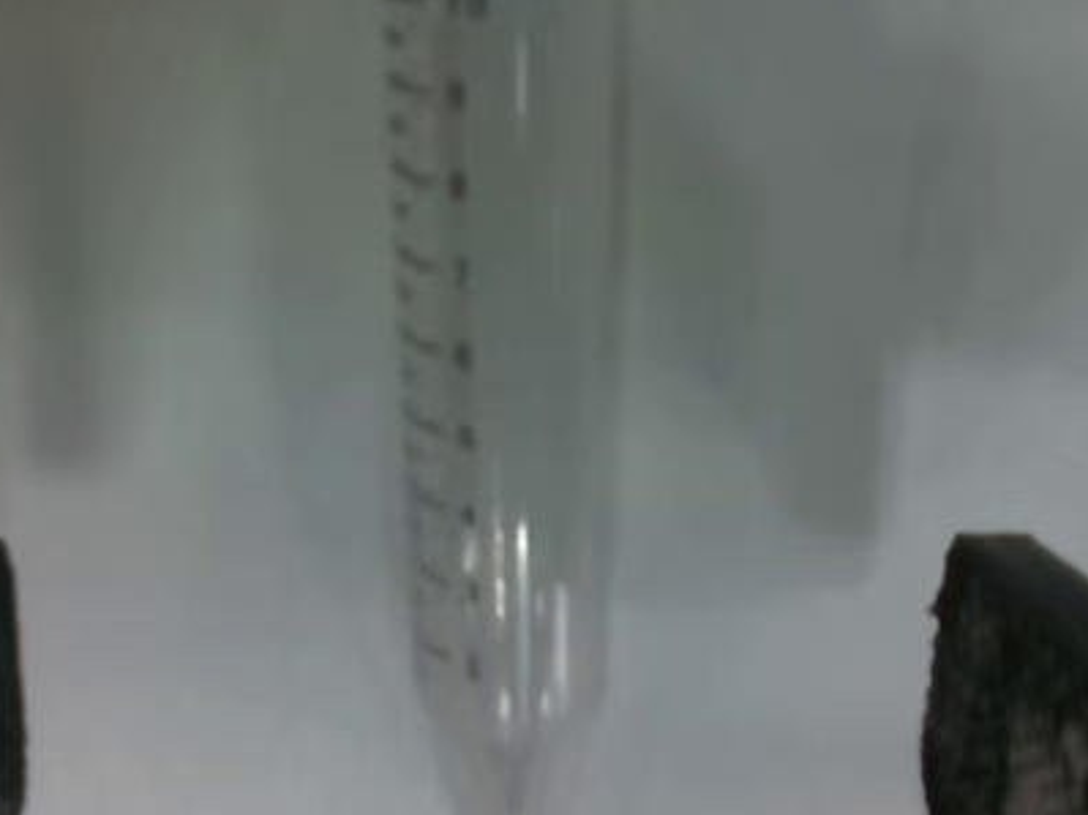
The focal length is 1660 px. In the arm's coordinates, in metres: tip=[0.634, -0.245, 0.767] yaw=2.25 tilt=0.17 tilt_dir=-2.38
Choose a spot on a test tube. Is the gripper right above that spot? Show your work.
Test tube: at (489, 260)
Going straight down, the gripper lands at: (446, 523)
Gap right in the image ≈ 0.003 m
Gap up in the image ≈ 0.023 m
Image right, in the arm's axes = (cos(yaw), sin(yaw)) = (cos(2.25), sin(2.25)) = (-0.628, 0.778)
Image up, in the arm's axes = (-sin(yaw), cos(yaw)) = (-0.778, -0.628)
Move = gap right * image right + gap up * image up = 0.003 * (-0.628, 0.778) + 0.023 * (-0.778, -0.628) = (-0.020, -0.012) m
New position = tip + move = (0.634, -0.245) + (-0.020, -0.012) = (0.614, -0.257) m
Distance to move = sqrt((-0.020)^2 + (-0.012)^2) = 0.023 m
Lined up (within 0.02 m)? 0.023 >= 0.02, so no
